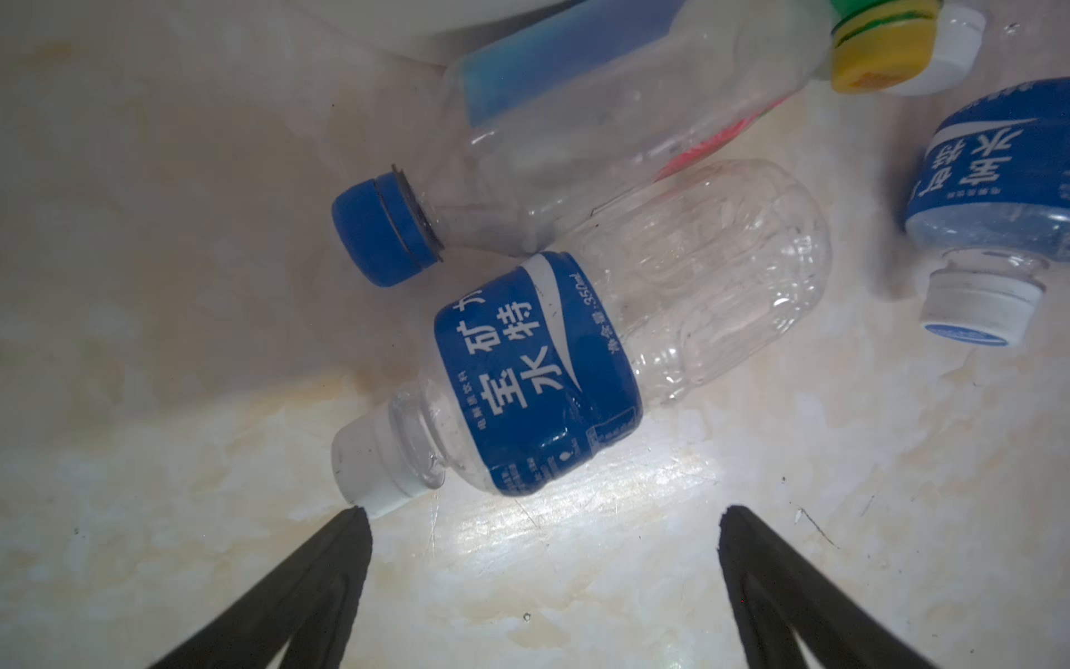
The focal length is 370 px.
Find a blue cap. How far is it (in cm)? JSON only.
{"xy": [377, 221], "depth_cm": 10.9}
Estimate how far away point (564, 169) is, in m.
0.11
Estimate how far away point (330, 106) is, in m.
0.14
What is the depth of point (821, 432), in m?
0.19
